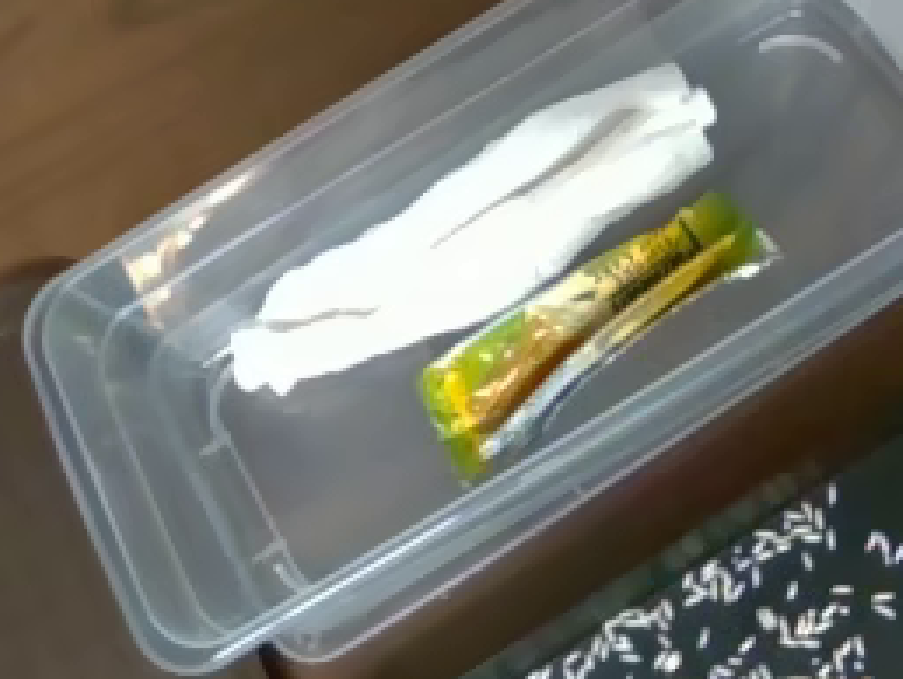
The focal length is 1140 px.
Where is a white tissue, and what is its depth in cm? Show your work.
Pixel: (600, 152)
Endpoints: (249, 386), (701, 93)
Apparent size = √((701 − 249)² + (386 − 93)²) = 539 px
Actual size ≈ 19.7 cm
Distance from the camera = focal length × actual size ÷ apparent size = 1140 × 19.7 ÷ 539 = 41.7 cm
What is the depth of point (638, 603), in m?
0.385
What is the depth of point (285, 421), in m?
0.431
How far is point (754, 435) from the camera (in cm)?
40.0
